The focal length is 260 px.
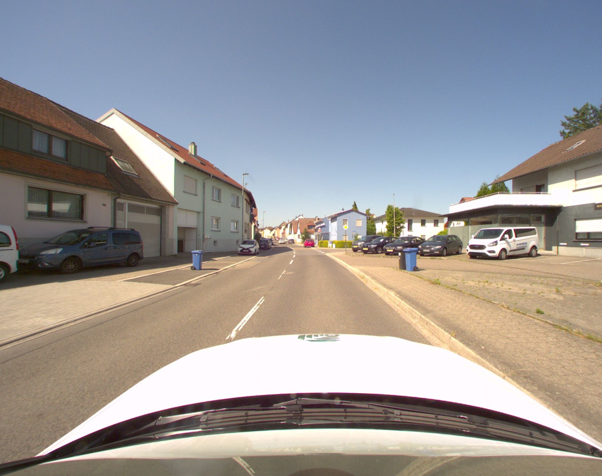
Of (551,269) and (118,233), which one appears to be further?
(118,233)

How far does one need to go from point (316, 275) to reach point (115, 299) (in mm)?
6433

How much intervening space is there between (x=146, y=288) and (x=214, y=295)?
263cm

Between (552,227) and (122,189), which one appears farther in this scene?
(552,227)

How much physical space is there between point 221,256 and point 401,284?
16.5m

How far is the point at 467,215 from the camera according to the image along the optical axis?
2245cm

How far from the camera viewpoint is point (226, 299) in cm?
669

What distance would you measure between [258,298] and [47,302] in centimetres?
487

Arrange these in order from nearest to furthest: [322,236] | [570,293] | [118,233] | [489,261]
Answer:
[570,293]
[118,233]
[489,261]
[322,236]

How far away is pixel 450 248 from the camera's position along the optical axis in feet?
57.2

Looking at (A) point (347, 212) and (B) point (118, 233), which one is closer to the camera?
(B) point (118, 233)

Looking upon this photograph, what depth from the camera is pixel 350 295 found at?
21.7 feet

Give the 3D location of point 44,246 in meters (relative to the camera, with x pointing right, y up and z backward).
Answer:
(-9.61, -0.31, -10.20)

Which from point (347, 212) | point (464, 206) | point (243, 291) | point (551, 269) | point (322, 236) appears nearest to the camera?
point (243, 291)

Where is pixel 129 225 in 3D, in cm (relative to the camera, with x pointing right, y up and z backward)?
(-1035, 72, -1613)

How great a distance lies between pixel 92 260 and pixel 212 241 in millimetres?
13526

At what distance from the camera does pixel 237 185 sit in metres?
28.7

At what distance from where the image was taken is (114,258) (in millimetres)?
12052

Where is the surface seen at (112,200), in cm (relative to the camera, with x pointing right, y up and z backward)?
(-1027, 204, -1458)

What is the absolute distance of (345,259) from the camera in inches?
686

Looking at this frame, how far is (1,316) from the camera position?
529 cm

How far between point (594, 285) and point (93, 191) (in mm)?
19743

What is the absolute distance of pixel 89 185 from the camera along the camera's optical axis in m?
13.0
